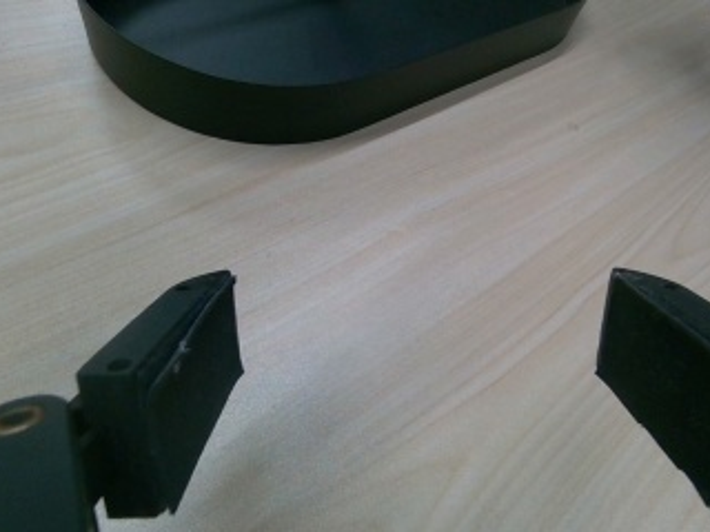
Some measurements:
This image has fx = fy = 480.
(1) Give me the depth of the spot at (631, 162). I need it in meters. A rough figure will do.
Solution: 0.24 m.
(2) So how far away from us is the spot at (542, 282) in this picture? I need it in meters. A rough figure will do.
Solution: 0.19 m.
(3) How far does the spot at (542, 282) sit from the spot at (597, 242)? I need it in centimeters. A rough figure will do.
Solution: 4 cm.
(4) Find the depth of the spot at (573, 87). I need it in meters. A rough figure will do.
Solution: 0.26 m.
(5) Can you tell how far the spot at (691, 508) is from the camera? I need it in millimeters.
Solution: 148 mm.
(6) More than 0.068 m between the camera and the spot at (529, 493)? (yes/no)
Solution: Yes.
